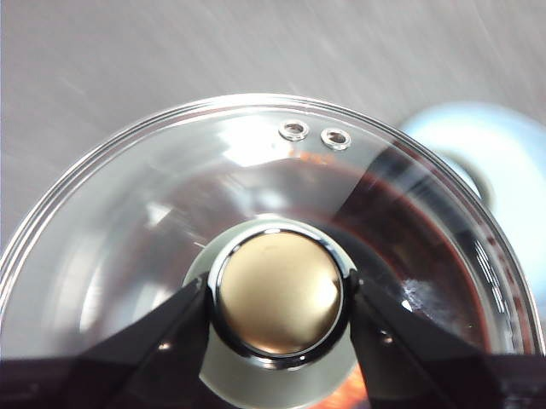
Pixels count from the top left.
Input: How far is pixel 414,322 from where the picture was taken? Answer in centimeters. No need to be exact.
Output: 9
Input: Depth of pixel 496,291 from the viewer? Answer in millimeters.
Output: 170
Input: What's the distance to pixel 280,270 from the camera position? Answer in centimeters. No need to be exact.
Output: 11
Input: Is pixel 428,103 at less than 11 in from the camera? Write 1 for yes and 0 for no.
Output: 0
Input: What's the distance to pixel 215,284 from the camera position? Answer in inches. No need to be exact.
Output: 5
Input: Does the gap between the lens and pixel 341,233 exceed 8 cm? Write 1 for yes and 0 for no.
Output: 1
